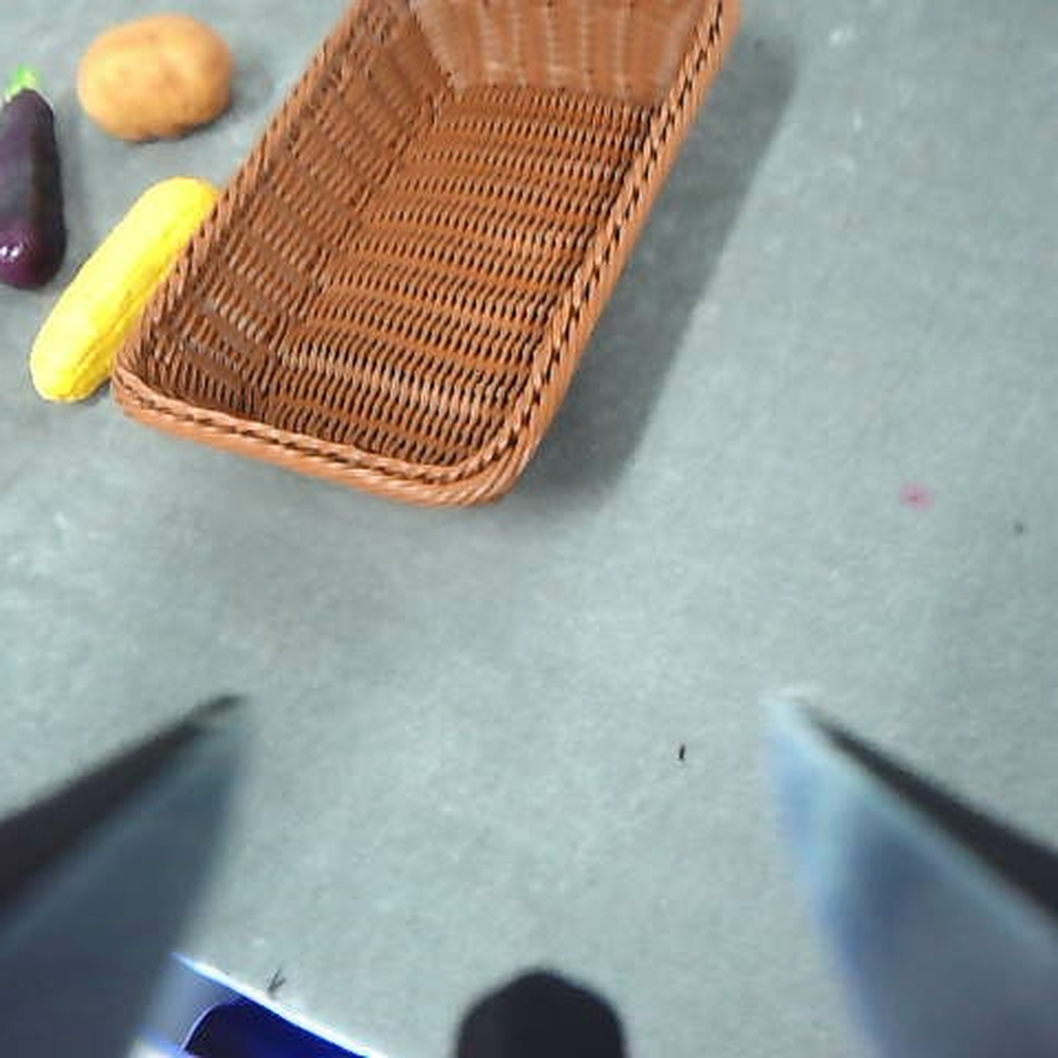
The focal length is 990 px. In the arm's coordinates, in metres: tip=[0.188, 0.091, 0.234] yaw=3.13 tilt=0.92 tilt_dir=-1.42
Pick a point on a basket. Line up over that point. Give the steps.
Basket: pixel (565, 307)
Spot straight below the gripper: (665, 951)
Offset right in the picture: about -0.018 m
Offset up in the picture: about 0.215 m
Picture right, in the arm's axes = (cos(yaw), sin(yaw)) = (cos(3.13), sin(3.13)) = (-1.000, 0.012)
Picture up, in the arm's axes = (-sin(yaw), cos(yaw)) = (-0.012, -1.000)
Move = offset right * picture right + offset up * picture up = -0.018 * (-1.000, 0.012) + 0.215 * (-0.012, -1.000) = (0.015, -0.215) m
Target = tip + move = (0.188, 0.091) + (0.015, -0.215) = (0.203, -0.124) m
Distance to move = sqrt(0.015^2 + (-0.215)^2) = 0.216 m
Lined up to begin with (within 0.02 m)? 0.216 >= 0.02, so no
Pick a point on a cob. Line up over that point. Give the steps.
Cob: pixel (117, 289)
Spot straight below the gripper: (665, 951)
Offset right in the picture: about -0.237 m
Offset up in the picture: about 0.291 m
Picture right, in the arm's axes = (cos(yaw), sin(yaw)) = (cos(3.13), sin(3.13)) = (-1.000, 0.012)
Picture up, in the arm's axes = (-sin(yaw), cos(yaw)) = (-0.012, -1.000)
Move = offset right * picture right + offset up * picture up = -0.237 * (-1.000, 0.012) + 0.291 * (-0.012, -1.000) = (0.234, -0.294) m
Target = tip + move = (0.188, 0.091) + (0.234, -0.294) = (0.422, -0.203) m
Distance to move = sqrt(0.234^2 + (-0.294)^2) = 0.376 m
Lined up to begin with (within 0.02 m)? 0.376 >= 0.02, so no
